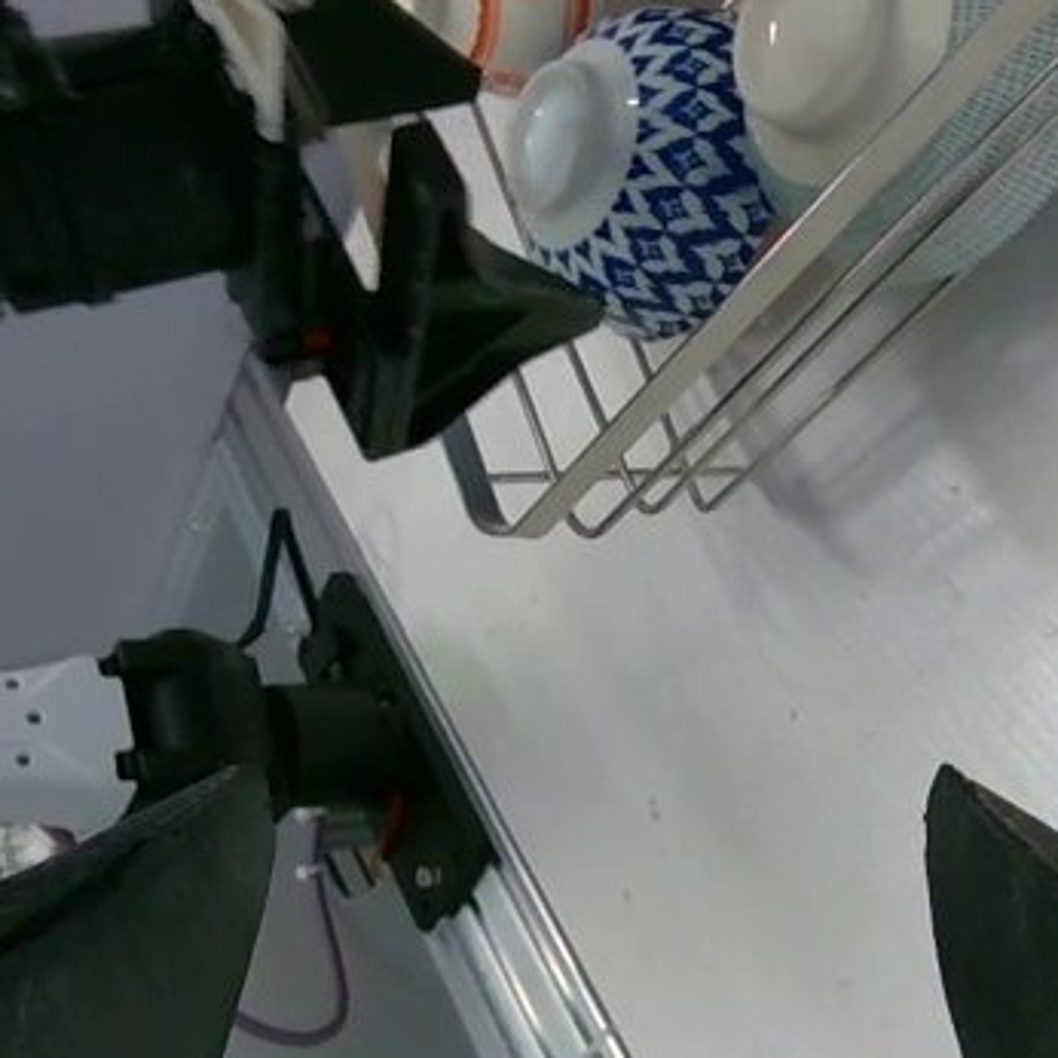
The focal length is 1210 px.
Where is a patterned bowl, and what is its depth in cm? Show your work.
Location: (634, 184)
Edge pixels: (604, 22), (666, 334)
Size in pixels = sqrt((666 - 604)^2 + (334 - 22)^2) = 318 px
Physical size: about 10.3 cm
Distance from the camera = focal length * physical size / size in pixels = 1210 * 10.3 / 318 = 39.2 cm
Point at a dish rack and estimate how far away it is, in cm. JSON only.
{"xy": [606, 429], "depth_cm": 33.1}
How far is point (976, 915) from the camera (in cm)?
12.5
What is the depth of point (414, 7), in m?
0.43
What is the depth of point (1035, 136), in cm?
31.0
